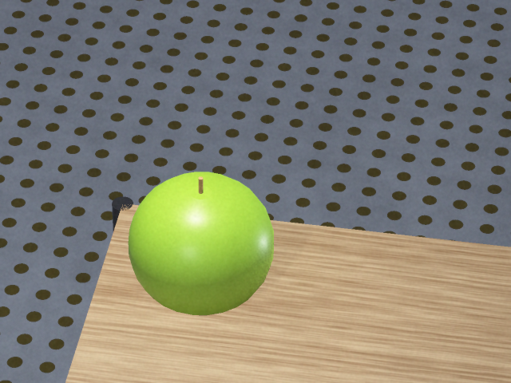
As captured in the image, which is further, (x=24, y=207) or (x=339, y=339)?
(x=24, y=207)

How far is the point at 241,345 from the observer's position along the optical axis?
3.813 ft

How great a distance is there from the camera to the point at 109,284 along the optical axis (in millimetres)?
1199

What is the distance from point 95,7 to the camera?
3.62 m

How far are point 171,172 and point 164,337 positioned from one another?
6.961 ft

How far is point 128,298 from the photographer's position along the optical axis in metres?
1.19

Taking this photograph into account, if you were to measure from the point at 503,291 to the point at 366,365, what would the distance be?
0.327 feet

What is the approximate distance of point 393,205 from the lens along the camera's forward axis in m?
3.23

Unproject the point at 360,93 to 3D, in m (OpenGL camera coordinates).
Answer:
(0.171, 0.159, -3.440)

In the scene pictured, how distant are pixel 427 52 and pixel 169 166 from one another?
51.9 cm

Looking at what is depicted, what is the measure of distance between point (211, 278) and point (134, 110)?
89.79 inches

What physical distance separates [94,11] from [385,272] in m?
2.45

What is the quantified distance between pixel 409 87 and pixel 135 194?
515 mm

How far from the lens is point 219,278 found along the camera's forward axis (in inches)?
44.71

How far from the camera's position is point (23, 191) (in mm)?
3246

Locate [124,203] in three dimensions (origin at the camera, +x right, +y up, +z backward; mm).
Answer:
(-78, -7, -1252)

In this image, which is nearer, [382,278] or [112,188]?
[382,278]

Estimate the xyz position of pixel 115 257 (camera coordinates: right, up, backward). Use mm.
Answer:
(-81, -38, -1216)

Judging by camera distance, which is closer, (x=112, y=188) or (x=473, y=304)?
(x=473, y=304)

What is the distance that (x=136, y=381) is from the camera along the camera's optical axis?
1.14 m

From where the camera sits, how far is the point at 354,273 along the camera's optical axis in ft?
3.96
